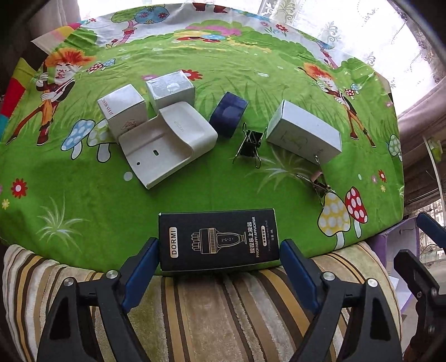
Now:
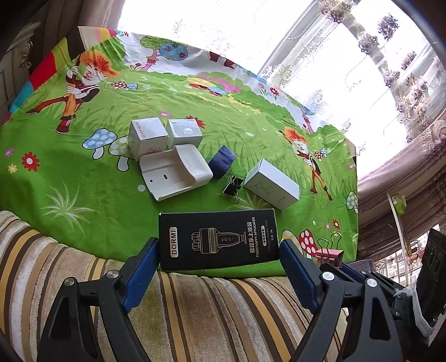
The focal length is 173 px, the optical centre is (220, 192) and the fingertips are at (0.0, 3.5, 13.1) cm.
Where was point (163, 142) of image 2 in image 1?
[141, 110]
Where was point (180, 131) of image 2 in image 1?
[162, 90]
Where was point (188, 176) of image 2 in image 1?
[182, 145]
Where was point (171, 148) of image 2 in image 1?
[157, 114]
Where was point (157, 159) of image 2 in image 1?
[140, 133]
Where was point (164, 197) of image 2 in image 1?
[155, 182]
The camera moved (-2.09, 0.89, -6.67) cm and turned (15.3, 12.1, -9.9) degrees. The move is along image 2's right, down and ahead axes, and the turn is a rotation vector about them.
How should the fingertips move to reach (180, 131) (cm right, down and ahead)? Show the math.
In image 1: (162, 90)
Lens distortion: large, but it mostly cancels out here
With the camera's turn undone = (162, 90) rotated by (-15.3, -12.1, 9.9) degrees = (142, 129)
Parallax in x = 142 - 180 = -38 px
Pixels from centre = 142 - 220 = -78 px
Depth = (focal length × move right - pixels from centre × move ahead) / parallax = (173 × (-2.09) - (-78) × (-6.67)) / (-38) = (-361.57 - 520.26) / (-38) = -881.83 / (-38) = 23.2 cm
Right of the camera ≈ -5.7 cm
Down from the camera ≈ -8.8 cm
From the fingertips = (right, down, depth) - fingertips = (-5.7, -8.8, 23.2) - (0.0, 3.5, 13.1) = (-5.7, -12.3, 10.1) cm
Between the fingers? no
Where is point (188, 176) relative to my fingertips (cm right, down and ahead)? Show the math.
In image 1: (182, 145)
Lens distortion: small
With the camera's turn undone = (182, 145) rotated by (-15.3, -12.1, 9.9) degrees = (149, 182)
Parallax in x = 149 - 188 = -39 px
Pixels from centre = 149 - 220 = -71 px
Depth = (focal length × move right - pixels from centre × move ahead) / parallax = (173 × (-2.09) - (-71) × (-6.67)) / (-39) = (-361.57 - 473.57) / (-39) = -835.14 / (-39) = 21.4 cm
Right of the camera = (x - centre x) × depth / focal length = (188 - 220) × 21.4 / 173 = -4.0 cm
Down from the camera = (y - centre y) × depth / focal length = (176 - 192) × 21.4 / 173 = -2.0 cm
From the fingertips = (right, down, depth) - fingertips = (-4.0, -2.0, 21.4) - (0.0, 3.5, 13.1) = (-4.0, -5.5, 8.3) cm
Between the fingers? no
